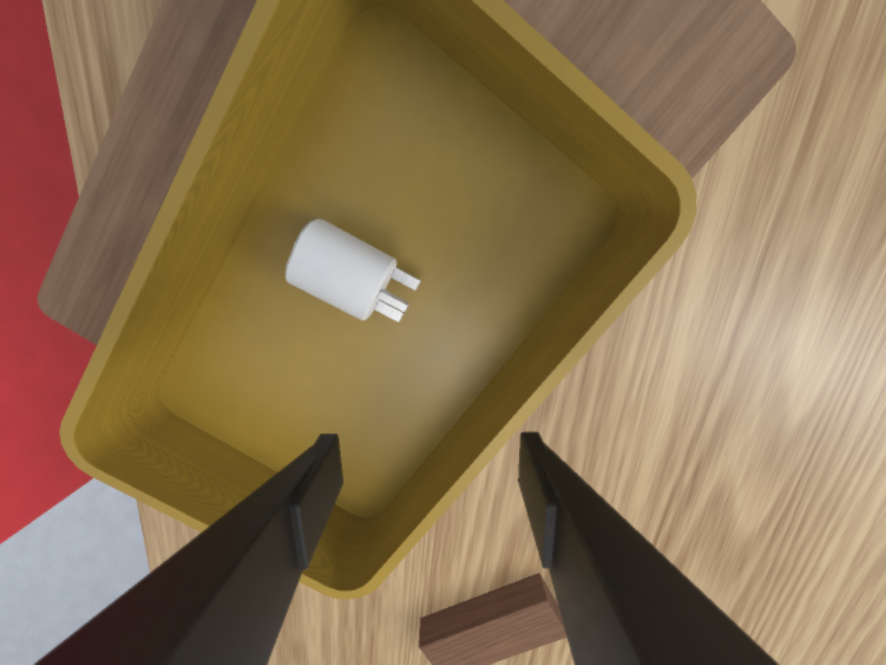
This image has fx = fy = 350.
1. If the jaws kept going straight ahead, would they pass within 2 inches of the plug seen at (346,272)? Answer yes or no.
No
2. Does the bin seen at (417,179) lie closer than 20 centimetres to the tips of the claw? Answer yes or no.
Yes
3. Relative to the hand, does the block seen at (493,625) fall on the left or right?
Right
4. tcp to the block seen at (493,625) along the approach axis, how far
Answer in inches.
About 3.8 inches
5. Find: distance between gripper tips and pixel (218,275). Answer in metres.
About 0.181 metres
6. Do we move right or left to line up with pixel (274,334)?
Left
